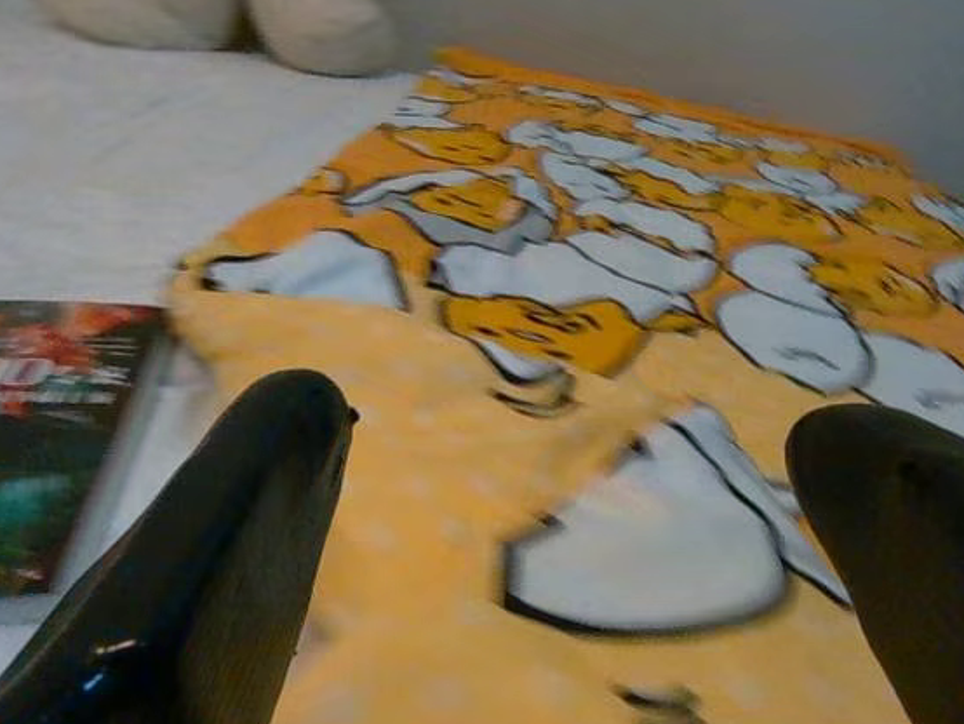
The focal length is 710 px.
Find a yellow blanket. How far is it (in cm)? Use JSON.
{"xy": [580, 294], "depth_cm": 49.9}
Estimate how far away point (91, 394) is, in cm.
32.3
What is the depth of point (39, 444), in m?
0.292
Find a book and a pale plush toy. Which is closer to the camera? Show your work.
Book: pixel (61, 375), depth: about 33.2 cm
Pale plush toy: pixel (314, 16), depth: about 95.5 cm
Comparison: 33.2 < 95.5
Closer: book
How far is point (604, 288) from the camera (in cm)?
51.4
